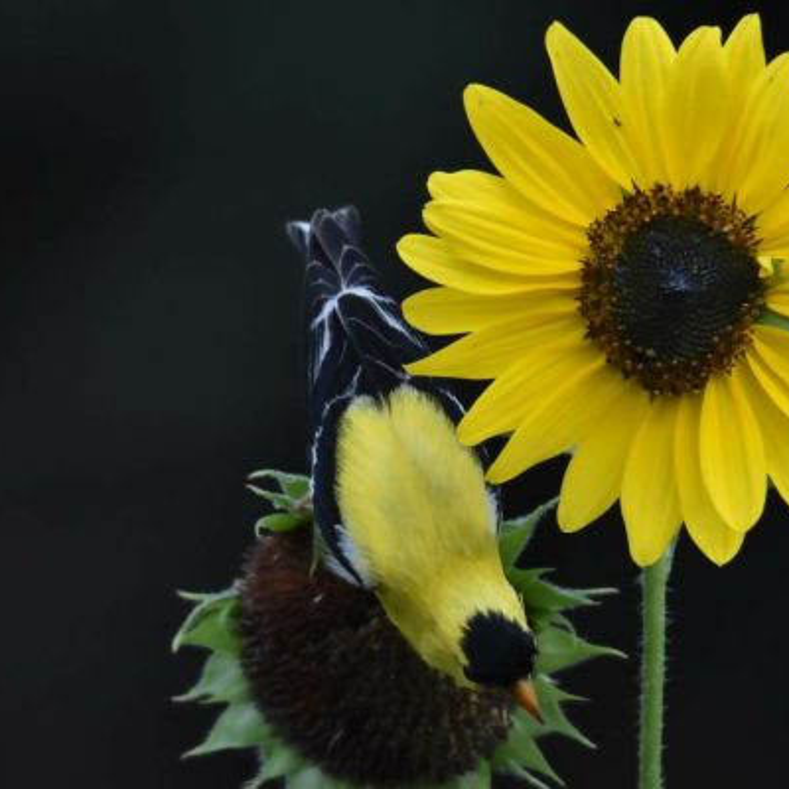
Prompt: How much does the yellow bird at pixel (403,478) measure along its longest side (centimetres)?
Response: 12.5 cm

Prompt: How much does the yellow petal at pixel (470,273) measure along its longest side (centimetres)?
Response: 3.8 cm

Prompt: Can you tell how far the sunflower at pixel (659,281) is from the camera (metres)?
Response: 0.596 m

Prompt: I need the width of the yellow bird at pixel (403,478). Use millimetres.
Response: 38 mm

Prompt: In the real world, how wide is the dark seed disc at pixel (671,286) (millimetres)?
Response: 44 mm

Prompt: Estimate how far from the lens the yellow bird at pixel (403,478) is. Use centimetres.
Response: 62.9 cm

